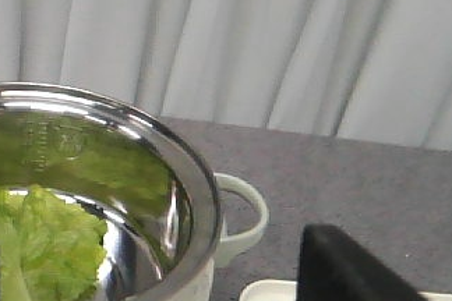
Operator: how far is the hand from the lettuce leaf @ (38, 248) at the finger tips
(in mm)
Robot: 357 millimetres
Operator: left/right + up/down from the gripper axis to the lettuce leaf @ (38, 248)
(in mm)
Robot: 65 millimetres left / 190 millimetres down
